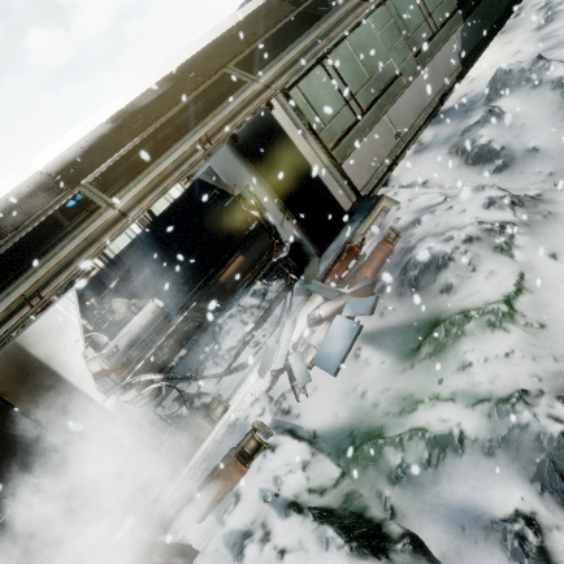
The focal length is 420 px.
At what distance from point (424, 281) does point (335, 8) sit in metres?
6.84

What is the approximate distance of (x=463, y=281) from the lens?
517 centimetres

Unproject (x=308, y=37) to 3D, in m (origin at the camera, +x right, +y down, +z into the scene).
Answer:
(0.57, -5.18, 8.17)

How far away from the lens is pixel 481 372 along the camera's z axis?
4342 mm

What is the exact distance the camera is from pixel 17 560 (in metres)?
5.80

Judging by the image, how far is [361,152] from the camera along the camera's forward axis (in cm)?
834

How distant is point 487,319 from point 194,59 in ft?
27.5

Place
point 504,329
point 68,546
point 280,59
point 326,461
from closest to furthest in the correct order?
1. point 504,329
2. point 326,461
3. point 68,546
4. point 280,59

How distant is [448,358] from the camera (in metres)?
4.69

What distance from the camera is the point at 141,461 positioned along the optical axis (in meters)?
6.24

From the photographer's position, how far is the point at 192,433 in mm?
6200

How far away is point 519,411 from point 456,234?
8.11 ft

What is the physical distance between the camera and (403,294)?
5.87 meters

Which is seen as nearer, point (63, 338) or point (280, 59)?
point (63, 338)

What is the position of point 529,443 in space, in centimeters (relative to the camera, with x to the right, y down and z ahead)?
(213, 136, 365)

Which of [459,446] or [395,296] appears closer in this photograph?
[459,446]

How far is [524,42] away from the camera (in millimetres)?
9346

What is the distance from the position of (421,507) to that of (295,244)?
4587 mm

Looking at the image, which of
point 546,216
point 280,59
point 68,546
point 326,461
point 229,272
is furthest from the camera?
point 229,272

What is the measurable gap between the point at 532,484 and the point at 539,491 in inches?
2.8

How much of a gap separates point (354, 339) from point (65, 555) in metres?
4.69

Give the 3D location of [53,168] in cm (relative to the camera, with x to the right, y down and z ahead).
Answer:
(-429, -219, 790)

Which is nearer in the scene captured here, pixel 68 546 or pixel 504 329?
pixel 504 329
